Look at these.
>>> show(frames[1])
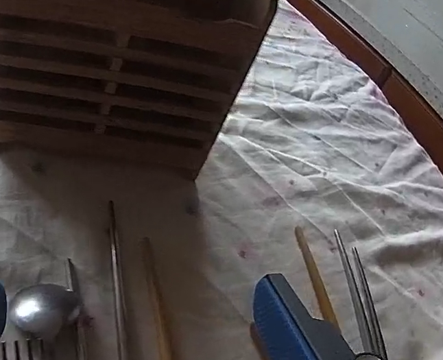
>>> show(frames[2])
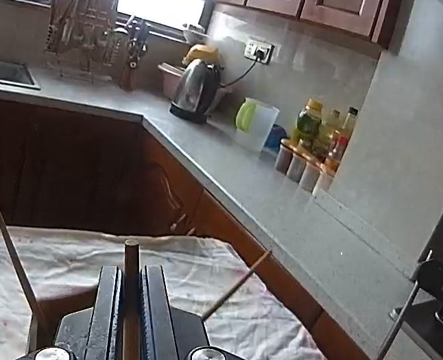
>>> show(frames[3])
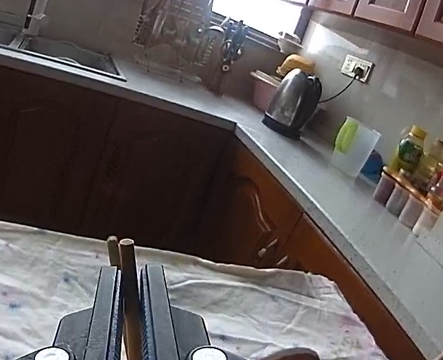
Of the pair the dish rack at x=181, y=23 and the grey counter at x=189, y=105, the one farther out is the dish rack.
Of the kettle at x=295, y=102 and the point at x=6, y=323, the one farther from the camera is the kettle at x=295, y=102.
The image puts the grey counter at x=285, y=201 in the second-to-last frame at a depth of 108.0 cm.
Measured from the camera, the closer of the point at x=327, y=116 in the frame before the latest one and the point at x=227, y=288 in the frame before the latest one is the point at x=227, y=288 in the frame before the latest one.
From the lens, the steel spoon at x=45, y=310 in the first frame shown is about 18.1 cm away.
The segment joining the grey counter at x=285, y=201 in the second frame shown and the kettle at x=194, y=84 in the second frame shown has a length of 65.7 cm.
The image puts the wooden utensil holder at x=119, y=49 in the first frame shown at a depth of 20.8 cm.
